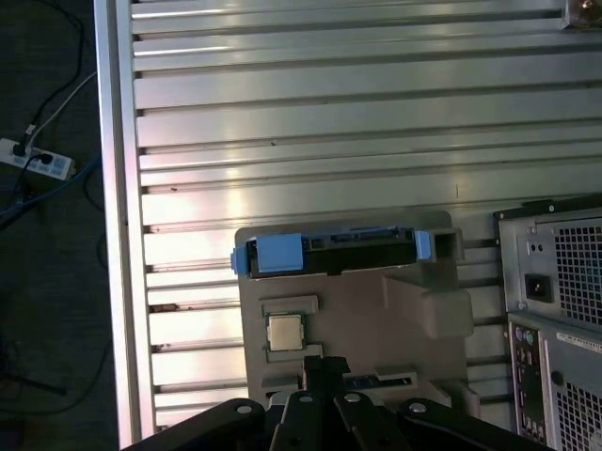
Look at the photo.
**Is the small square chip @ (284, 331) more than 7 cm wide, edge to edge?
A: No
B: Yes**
A

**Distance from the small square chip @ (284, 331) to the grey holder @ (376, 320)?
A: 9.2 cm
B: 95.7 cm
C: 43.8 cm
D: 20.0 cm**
A

